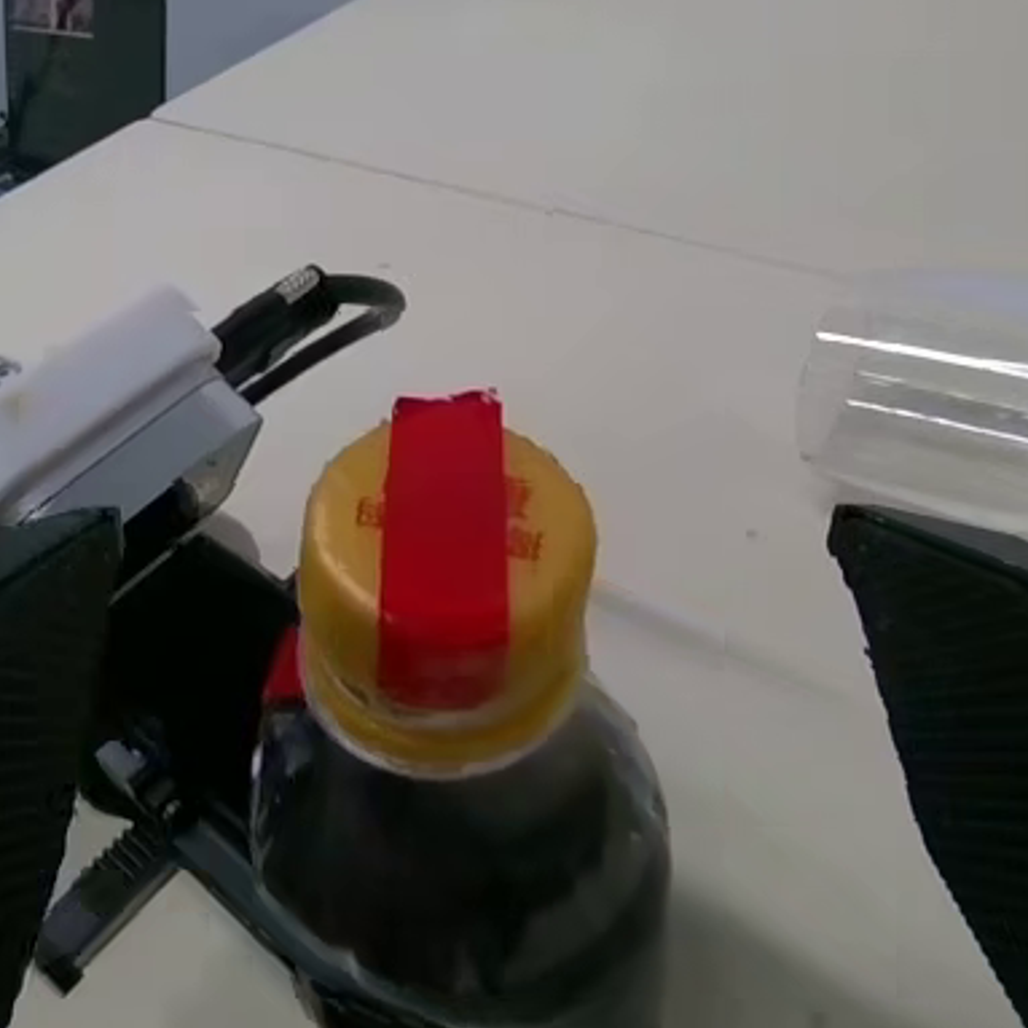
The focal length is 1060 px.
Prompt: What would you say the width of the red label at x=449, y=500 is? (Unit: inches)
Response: It measures about 0.5 in.

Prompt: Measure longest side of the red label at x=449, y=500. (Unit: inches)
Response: 1.2 in.

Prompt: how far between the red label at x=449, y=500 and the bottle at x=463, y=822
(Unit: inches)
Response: I get 1.5 in.

